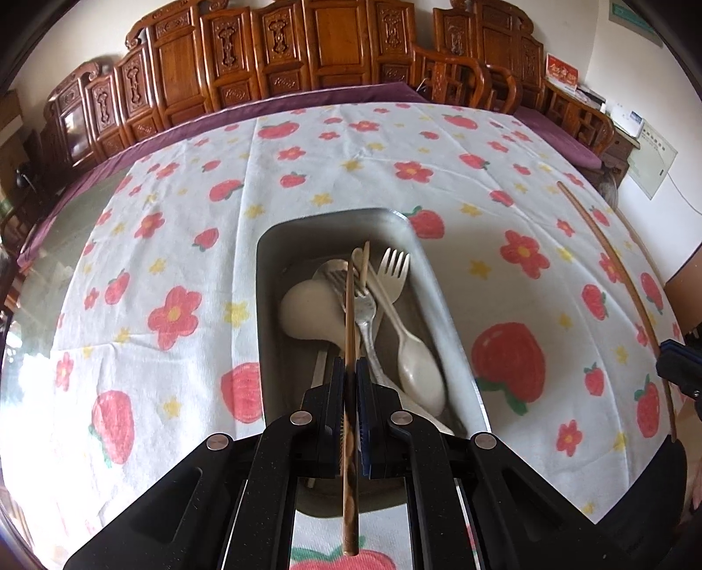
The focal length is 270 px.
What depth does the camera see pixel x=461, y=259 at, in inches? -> Maybe 10.1 inches.
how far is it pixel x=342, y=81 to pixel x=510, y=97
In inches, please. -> That's roughly 27.7 inches.
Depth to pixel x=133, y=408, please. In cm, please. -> The depth is 17.6 centimetres.
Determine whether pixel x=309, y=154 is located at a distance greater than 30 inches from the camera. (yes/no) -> no
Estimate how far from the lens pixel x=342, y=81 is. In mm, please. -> 890 millimetres, roughly.
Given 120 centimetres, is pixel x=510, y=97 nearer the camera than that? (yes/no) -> yes
